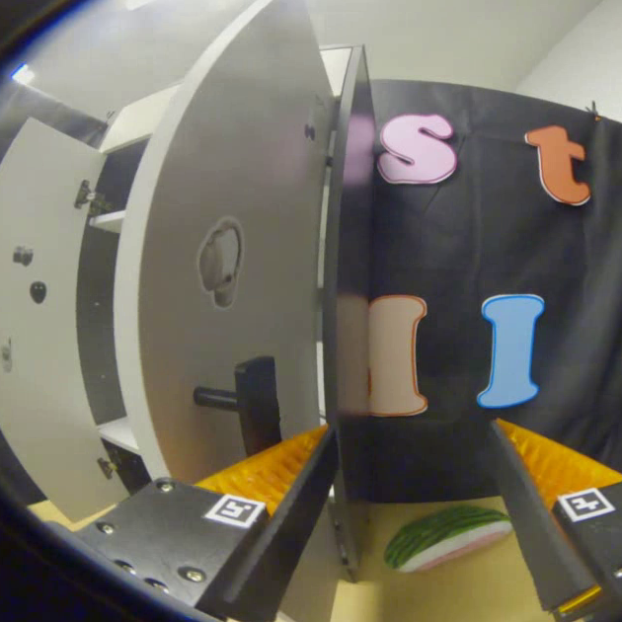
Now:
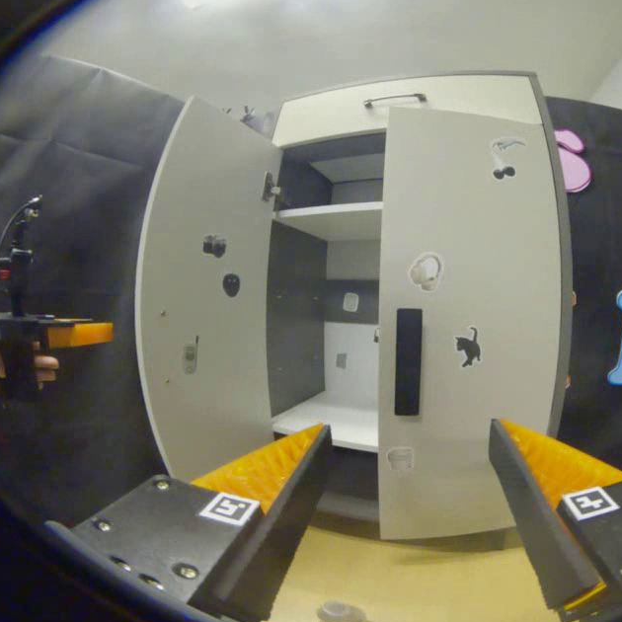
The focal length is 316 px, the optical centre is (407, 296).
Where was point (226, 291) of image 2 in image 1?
[33, 298]
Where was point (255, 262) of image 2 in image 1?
[66, 269]
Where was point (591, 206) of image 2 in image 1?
[453, 200]
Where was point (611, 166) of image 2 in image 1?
[486, 154]
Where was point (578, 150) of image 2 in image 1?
[444, 136]
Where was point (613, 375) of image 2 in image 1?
[484, 397]
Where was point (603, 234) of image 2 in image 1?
[466, 231]
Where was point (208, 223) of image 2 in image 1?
[19, 233]
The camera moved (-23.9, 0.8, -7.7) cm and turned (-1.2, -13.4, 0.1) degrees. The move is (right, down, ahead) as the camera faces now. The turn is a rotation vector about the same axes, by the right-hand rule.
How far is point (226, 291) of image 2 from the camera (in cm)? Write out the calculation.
In image 1: (33, 298)
Lens distortion: too large to triangulate
Depth by eye ~ 41.8 cm
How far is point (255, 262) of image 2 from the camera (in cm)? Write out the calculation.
In image 1: (66, 269)
Lens distortion: too large to triangulate
Depth by eye ~ 48.3 cm
